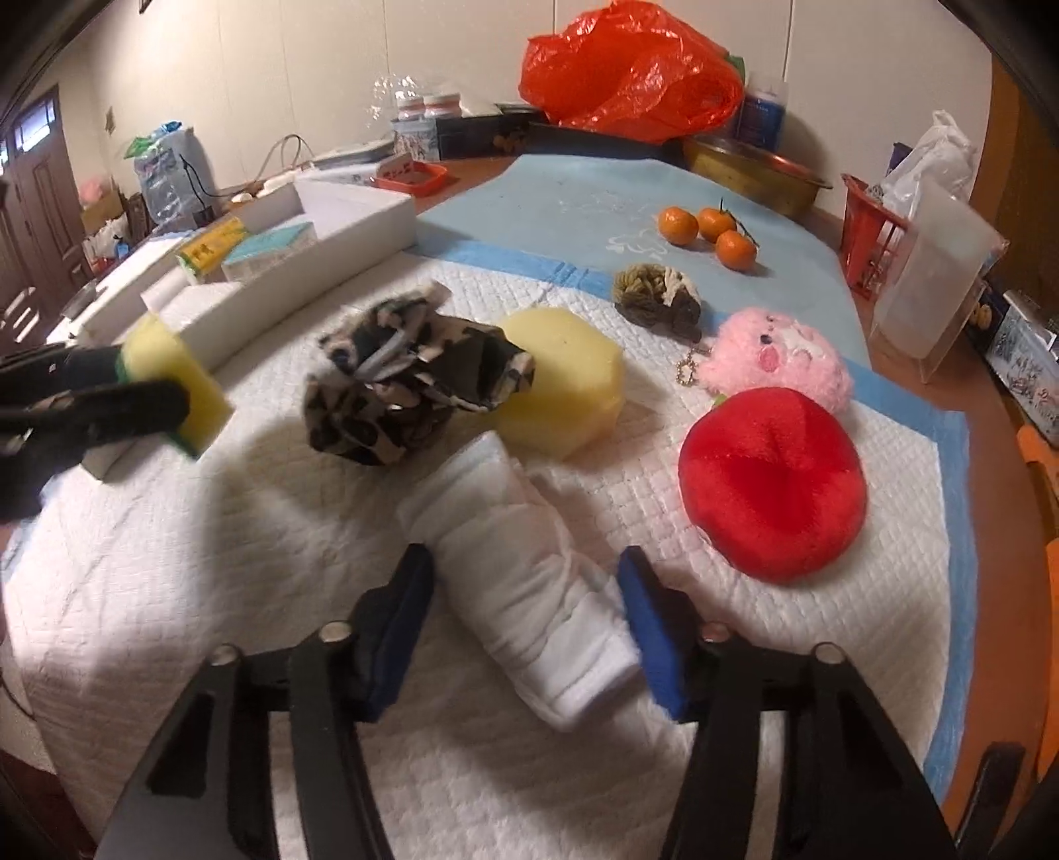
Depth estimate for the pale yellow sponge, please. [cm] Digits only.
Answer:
14.6
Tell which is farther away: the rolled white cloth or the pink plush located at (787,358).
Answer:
pink plush
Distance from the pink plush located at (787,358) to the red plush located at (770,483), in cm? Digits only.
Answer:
7.6
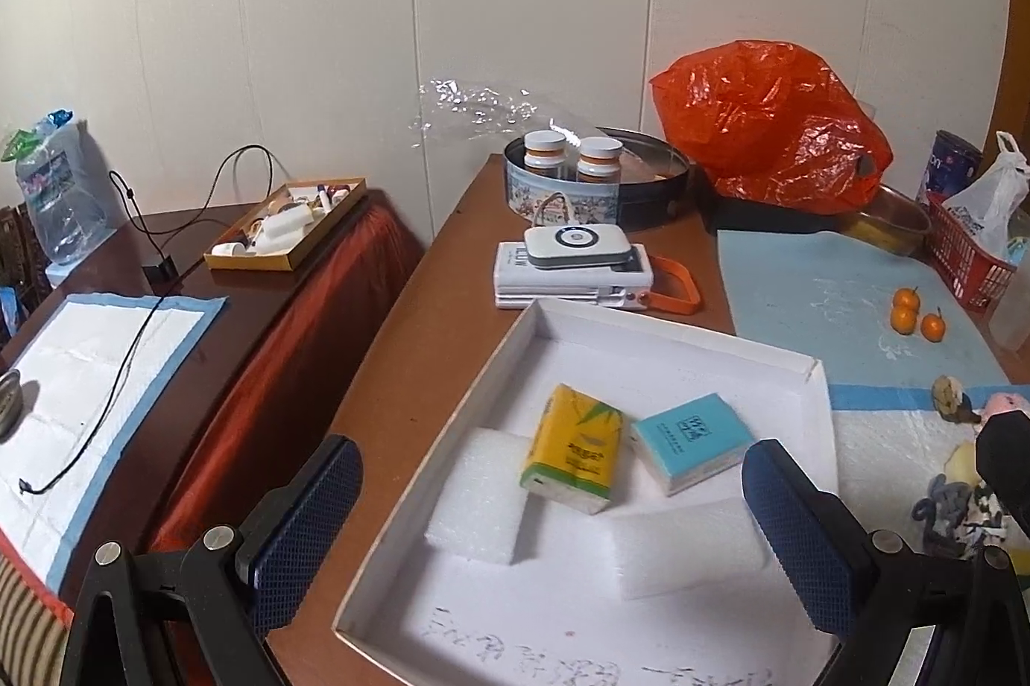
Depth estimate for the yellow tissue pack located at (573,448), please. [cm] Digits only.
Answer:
27.5
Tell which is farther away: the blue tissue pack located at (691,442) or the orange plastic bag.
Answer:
orange plastic bag
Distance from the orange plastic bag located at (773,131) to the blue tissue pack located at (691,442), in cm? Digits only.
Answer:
41.7
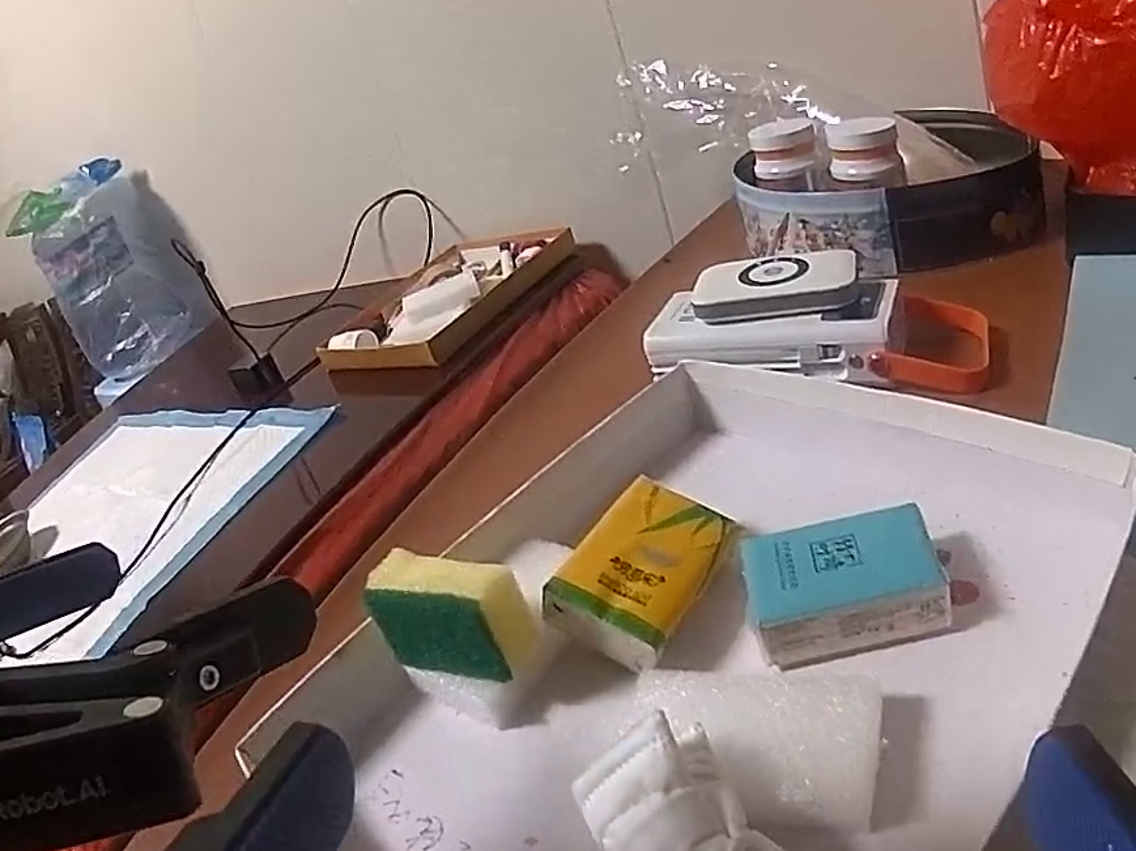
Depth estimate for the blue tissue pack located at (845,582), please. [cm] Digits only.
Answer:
29.2
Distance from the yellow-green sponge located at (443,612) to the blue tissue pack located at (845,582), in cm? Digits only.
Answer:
14.9
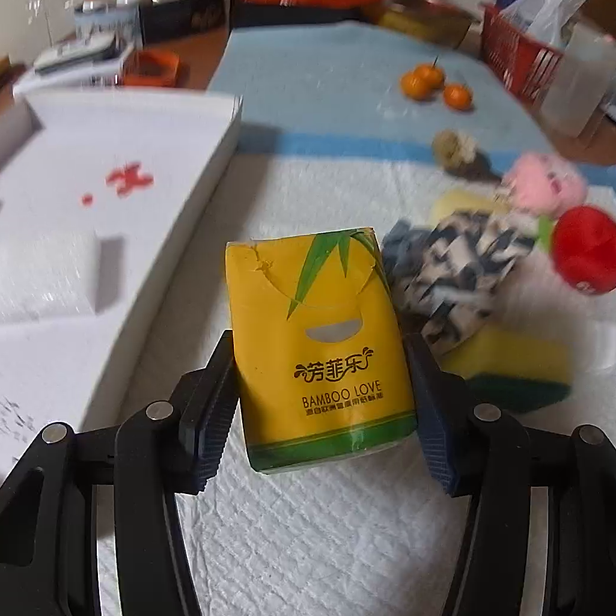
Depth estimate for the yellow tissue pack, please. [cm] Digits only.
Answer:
10.1
